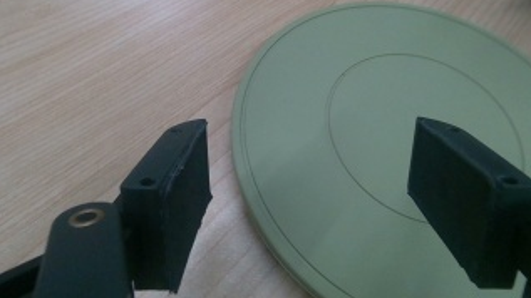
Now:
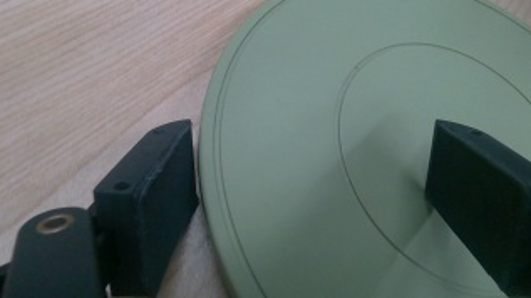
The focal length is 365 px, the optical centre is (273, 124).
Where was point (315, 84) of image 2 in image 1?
[310, 89]
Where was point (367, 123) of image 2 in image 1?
[350, 114]
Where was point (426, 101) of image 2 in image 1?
[398, 96]
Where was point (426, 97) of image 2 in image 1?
[398, 94]
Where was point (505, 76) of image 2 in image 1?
[467, 73]
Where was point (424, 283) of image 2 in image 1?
[391, 222]
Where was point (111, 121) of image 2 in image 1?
[167, 123]
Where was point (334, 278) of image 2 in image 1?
[322, 218]
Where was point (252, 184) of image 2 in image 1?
[263, 158]
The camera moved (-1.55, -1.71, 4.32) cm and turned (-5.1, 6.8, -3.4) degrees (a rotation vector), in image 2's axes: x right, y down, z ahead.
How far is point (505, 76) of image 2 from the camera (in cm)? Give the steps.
Same point in image 1: (467, 73)
Lens distortion: small
With the camera's turn undone = (467, 73) rotated by (5.1, -6.8, 3.4) degrees = (420, 53)
Shift in x = 420 − 505 = -85 px
Pixels from centre = 420 − 273 = 147 px
Depth = (focal length × move right − pixels from centre × move ahead) ÷ shift = (365 × (-1.55) − 147 × 4.32) ÷ (-85) = (-565.75 − 635.04) ÷ (-85) = -1200.79 ÷ (-85) = 14.1 cm
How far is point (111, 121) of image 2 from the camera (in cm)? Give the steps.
Same point in image 1: (167, 123)
Lens distortion: small
With the camera's turn undone = (167, 123) rotated by (5.1, -6.8, 3.4) degrees = (119, 82)
Shift in y = 82 − 121 = -39 px
Pixels from centre = 82 − 124 = -42 px
Depth = (focal length × move down − pixels from centre × move ahead) ÷ shift = (365 × (-1.71) − (-42) × 4.32) ÷ (-39) = (-624.15 − (-181.44)) ÷ (-39) = -442.71 ÷ (-39) = 11.4 cm
